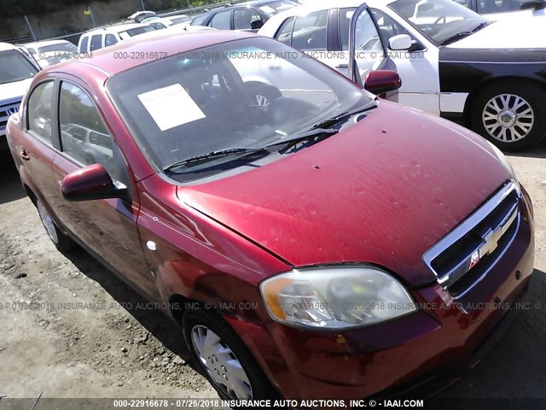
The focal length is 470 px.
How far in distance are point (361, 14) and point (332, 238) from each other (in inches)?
153

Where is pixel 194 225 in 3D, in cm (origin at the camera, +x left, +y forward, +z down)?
(35, 205, 9)

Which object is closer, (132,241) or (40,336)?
(132,241)

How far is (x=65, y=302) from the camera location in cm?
358

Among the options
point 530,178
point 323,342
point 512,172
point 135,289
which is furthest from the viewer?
point 530,178

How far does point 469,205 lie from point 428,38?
3.44 m

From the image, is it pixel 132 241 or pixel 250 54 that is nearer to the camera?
pixel 132 241

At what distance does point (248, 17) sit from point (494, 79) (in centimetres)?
680

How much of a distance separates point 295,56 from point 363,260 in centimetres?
198

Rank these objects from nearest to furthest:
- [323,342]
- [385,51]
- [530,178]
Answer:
1. [323,342]
2. [530,178]
3. [385,51]

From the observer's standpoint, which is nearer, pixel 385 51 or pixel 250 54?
pixel 250 54

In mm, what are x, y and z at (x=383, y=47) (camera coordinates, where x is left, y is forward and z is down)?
(-1192, 5062, -1698)

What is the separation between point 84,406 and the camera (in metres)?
2.60

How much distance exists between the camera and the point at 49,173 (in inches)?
130

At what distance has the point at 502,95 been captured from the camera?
14.9ft

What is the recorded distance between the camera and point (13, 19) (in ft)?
101

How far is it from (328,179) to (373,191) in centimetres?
22

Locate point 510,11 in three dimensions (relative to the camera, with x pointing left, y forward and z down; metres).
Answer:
(-3.23, 6.37, -2.62)

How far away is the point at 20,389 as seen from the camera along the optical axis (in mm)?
2824

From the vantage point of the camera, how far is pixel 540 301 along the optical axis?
269cm

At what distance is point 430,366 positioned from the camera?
5.84 ft

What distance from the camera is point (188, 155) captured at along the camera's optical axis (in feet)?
7.87

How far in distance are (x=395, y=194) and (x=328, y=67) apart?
5.12ft
